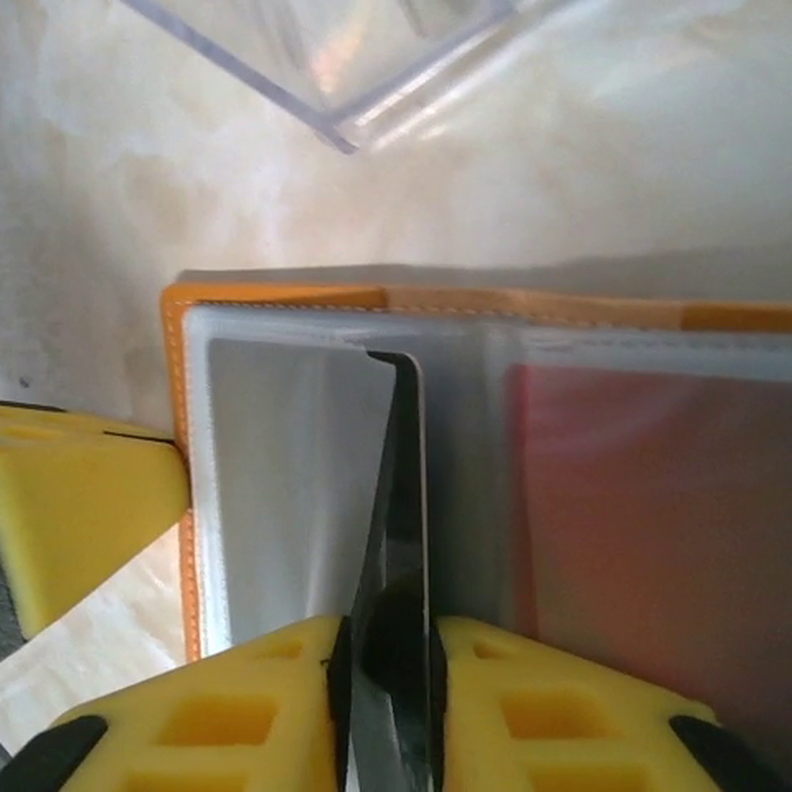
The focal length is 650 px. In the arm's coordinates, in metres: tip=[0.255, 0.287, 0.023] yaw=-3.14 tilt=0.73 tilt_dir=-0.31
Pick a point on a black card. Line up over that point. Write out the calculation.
Black card: at (403, 497)
Going straight down, the gripper lands at: (390, 648)
Offset right in the image ~ 0.000 m
Offset up in the image ~ 0.023 m
Image right, in the arm's axes = (cos(yaw), sin(yaw)) = (cos(-3.14), sin(-3.14)) = (-1.000, -0.002)
Image up, in the arm's axes = (-sin(yaw), cos(yaw)) = (0.002, -1.000)
Move = offset right * image right + offset up * image up = 0.000 * (-1.000, -0.002) + 0.023 * (0.002, -1.000) = (0.000, -0.023) m
Goal = tip + move = (0.255, 0.287) + (0.000, -0.023) = (0.255, 0.264) m
Length of the move = sqrt(0.000**2 + (-0.023)**2) = 0.023 m
Lined up before the move (within 0.02 m)? 0.023 >= 0.02, so no
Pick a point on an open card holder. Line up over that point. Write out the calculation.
Open card holder: at (273, 447)
Going straight down, the gripper lands at: (390, 648)
Offset right in the image ~ -0.036 m
Offset up in the image ~ 0.021 m
Image right, in the arm's axes = (cos(yaw), sin(yaw)) = (cos(-3.14), sin(-3.14)) = (-1.000, -0.002)
Image up, in the arm's axes = (-sin(yaw), cos(yaw)) = (0.002, -1.000)
Move = offset right * image right + offset up * image up = -0.036 * (-1.000, -0.002) + 0.021 * (0.002, -1.000) = (0.036, -0.021) m
Goal = tip + move = (0.255, 0.287) + (0.036, -0.021) = (0.291, 0.266) m
Length of the move = sqrt(0.036**2 + (-0.021)**2) = 0.042 m
Lined up before the move (within 0.02 m)? 0.042 >= 0.02, so no
